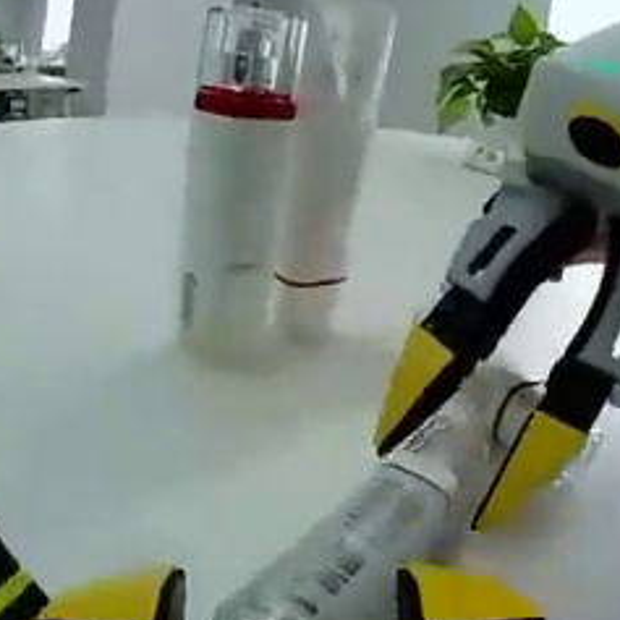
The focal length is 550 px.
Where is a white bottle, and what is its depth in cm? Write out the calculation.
Position in the image: (241, 105)
Edges: (186, 182), (283, 192)
Apparent span = sqrt((283 - 186)**2 + (192 - 182)**2) = 98 px
Actual span ~ 4.3 cm
Distance = focal length * actual span / apparent span = 550 * 4.3 / 98 = 24.1 cm
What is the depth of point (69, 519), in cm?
16.8
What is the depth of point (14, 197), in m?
0.48
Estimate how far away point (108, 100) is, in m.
2.33
